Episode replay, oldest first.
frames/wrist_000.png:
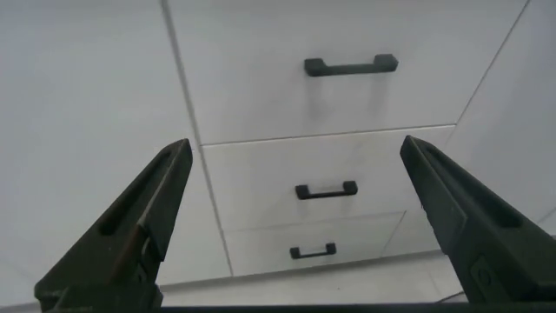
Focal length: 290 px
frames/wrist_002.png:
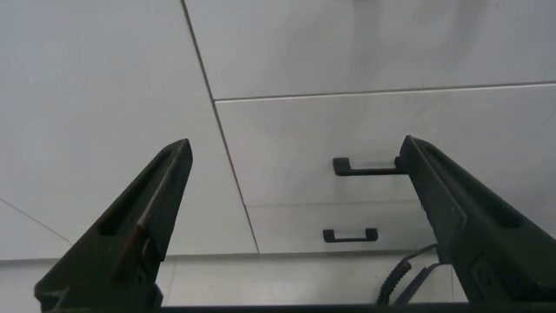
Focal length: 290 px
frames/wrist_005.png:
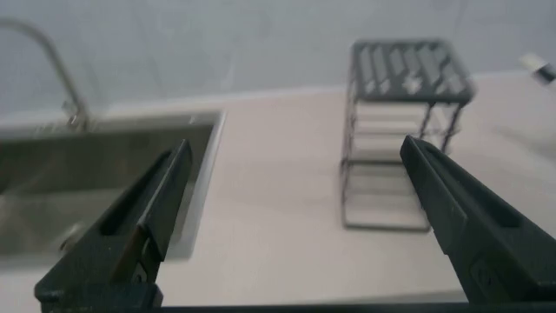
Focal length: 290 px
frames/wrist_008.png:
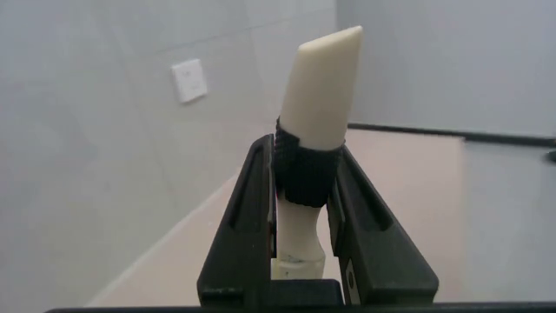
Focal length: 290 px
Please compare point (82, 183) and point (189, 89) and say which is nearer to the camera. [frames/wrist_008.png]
point (82, 183)

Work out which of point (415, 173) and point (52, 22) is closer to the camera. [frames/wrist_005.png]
point (415, 173)

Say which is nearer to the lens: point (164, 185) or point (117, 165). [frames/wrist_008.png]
point (117, 165)

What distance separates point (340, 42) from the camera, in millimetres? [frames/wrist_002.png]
251

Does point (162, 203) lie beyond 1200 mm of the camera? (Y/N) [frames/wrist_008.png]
N.

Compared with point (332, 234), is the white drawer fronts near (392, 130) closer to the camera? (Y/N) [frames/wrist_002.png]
Y.

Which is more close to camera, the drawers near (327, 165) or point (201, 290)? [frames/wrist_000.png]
drawers near (327, 165)

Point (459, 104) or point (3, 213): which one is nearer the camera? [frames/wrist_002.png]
point (459, 104)

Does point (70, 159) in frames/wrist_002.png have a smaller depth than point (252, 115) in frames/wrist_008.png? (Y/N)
Y.

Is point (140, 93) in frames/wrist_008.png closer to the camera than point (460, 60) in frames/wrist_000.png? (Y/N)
N.

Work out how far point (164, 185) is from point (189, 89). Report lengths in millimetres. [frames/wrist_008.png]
229

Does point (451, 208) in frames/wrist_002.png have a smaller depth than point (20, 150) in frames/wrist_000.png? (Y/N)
Y.

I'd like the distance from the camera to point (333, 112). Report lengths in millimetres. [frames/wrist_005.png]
705

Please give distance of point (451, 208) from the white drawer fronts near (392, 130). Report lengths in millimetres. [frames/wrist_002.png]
260

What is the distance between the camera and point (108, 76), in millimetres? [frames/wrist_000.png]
305

